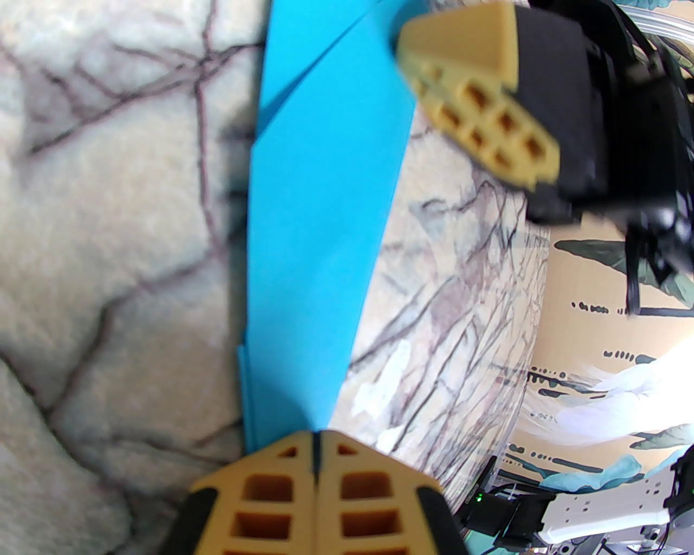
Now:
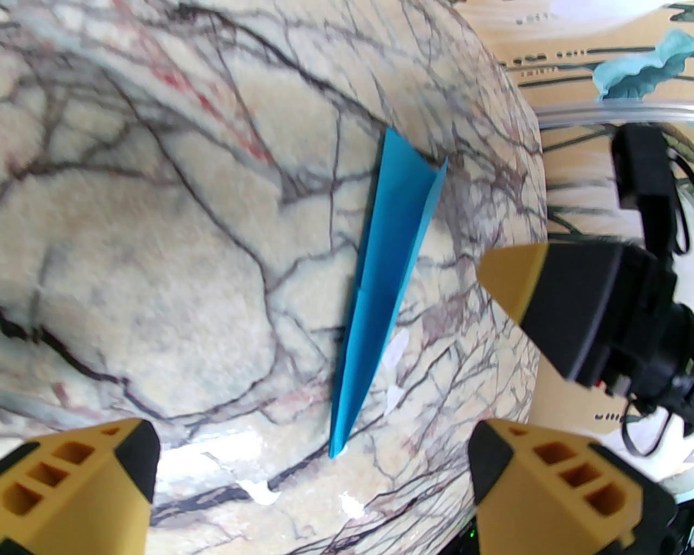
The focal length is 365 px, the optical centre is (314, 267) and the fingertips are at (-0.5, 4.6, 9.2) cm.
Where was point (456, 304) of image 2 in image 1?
[475, 264]
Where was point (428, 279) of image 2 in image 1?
[439, 238]
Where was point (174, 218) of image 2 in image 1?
out of view
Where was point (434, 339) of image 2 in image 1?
[447, 330]
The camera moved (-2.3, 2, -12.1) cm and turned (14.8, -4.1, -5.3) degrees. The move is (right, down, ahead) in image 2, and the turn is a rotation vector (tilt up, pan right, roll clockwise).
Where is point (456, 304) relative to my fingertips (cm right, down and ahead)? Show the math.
Same point in image 1: (475, 264)
Lens distortion: small
Without the rotation = (475, 264) rotated by (-14.8, 4.1, 5.3) degrees = (509, 379)
Parallax in y = 379 - 304 = 75 px
Pixels from centre = 379 - 267 = 112 px
Depth = (focal length * move down - pixels from centre * move ahead) / parallax = (365 * 2 - 112 * (-12.1)) / 75 = (730 - (-1355.2)) / 75 = 2085.2 / 75 = 27.8 cm
Right of the camera ≈ 11.6 cm
Down from the camera ≈ 3.1 cm
Offset = (right, down, depth) - fingertips = (11.6, 3.1, 27.8) - (-0.5, 4.6, 9.2) = (12.1, -1.5, 18.6) cm
Between the fingers? no
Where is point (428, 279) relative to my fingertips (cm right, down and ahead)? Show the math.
Same point in image 1: (439, 238)
Lens distortion: small
Without the rotation = (439, 238) rotated by (-14.8, 4.1, 5.3) degrees = (469, 347)
Parallax in y = 347 - 279 = 68 px
Pixels from centre = 347 - 267 = 80 px
Depth = (focal length * move down - pixels from centre * move ahead) / parallax = (365 * 2 - 80 * (-12.1)) / 68 = (730 - (-968)) / 68 = 1698 / 68 = 25.0 cm
Right of the camera ≈ 8.1 cm
Down from the camera ≈ 0.9 cm
Offset = (right, down, depth) - fingertips = (8.1, 0.9, 25.0) - (-0.5, 4.6, 9.2) = (8.6, -3.7, 15.8) cm
Between the fingers? no
